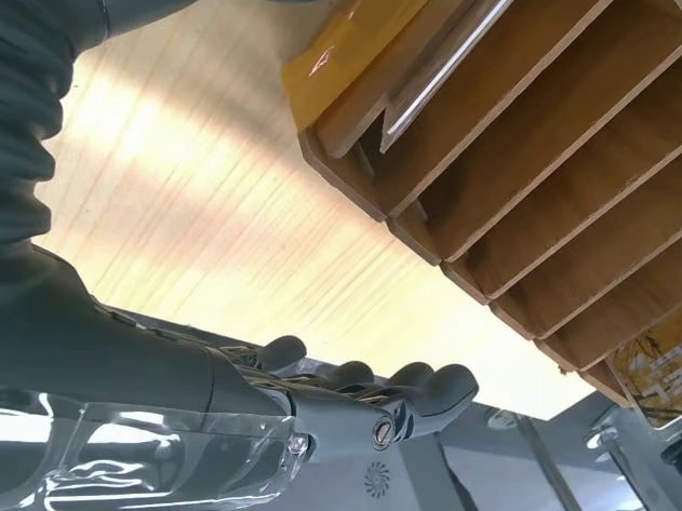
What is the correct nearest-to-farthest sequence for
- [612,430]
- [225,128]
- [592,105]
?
[592,105]
[225,128]
[612,430]

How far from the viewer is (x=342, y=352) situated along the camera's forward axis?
0.34 m

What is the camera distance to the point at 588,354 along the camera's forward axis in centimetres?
18.0

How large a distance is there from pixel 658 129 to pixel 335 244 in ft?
0.54

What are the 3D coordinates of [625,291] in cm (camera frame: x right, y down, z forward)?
(11.2, 1.4, 17.7)

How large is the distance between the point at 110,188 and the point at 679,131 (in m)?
0.22

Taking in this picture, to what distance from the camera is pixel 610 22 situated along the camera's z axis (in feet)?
0.47

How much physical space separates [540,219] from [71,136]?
18.3 cm

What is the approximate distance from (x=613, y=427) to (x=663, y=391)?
334.6 cm

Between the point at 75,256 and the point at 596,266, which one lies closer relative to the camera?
the point at 596,266

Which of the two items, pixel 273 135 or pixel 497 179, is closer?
pixel 497 179

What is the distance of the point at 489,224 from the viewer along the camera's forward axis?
154 mm

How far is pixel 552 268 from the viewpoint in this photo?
7.04 inches

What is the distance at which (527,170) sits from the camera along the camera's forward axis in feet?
0.48

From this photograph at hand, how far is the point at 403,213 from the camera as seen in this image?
16.5 centimetres

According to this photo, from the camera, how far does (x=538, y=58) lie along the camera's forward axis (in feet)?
0.42

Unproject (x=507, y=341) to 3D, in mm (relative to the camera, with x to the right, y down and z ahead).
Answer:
(143, 74, 392)

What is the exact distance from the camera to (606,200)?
5.75 inches

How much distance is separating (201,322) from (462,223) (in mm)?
179

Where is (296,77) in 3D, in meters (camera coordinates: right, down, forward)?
(-0.017, -0.068, 0.178)

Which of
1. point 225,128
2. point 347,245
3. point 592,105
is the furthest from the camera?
point 347,245

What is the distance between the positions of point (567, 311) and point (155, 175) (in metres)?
0.18

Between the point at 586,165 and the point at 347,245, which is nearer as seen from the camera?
the point at 586,165
